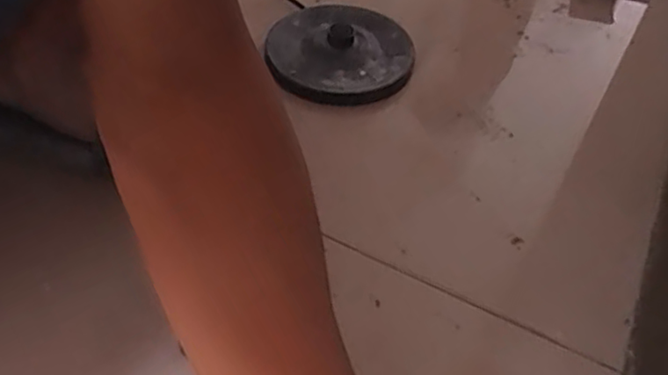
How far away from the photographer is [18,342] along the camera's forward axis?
424 mm

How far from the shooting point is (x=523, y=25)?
2.318 feet

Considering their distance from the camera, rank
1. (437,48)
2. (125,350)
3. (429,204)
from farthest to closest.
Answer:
(437,48) > (429,204) > (125,350)

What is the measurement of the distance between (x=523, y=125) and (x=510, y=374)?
0.824 ft

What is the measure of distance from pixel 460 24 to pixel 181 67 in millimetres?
510

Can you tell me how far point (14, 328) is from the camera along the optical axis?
43.1cm

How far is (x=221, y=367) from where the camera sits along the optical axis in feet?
0.935

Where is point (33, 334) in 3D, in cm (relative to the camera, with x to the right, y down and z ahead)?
(-20.6, 10.0, 42.9)

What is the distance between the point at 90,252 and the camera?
46.7 cm

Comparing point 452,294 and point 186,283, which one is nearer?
point 186,283

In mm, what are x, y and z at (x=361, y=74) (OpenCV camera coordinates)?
(26, -111, 616)

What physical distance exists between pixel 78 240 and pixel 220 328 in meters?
0.236

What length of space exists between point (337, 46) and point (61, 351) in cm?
37.2

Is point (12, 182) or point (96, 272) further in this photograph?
point (12, 182)

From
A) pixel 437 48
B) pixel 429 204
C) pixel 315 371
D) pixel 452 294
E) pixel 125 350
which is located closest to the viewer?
pixel 315 371

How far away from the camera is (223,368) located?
0.284 m

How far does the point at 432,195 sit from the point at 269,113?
273 millimetres

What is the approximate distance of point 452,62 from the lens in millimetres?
663

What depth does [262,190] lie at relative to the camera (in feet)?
0.946

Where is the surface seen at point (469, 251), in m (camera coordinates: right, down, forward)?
(0.104, 0.049, 0.501)

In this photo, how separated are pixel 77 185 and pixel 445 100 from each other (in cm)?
34.7

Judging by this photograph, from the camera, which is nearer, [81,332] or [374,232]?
[81,332]

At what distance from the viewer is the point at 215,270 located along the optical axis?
0.934ft
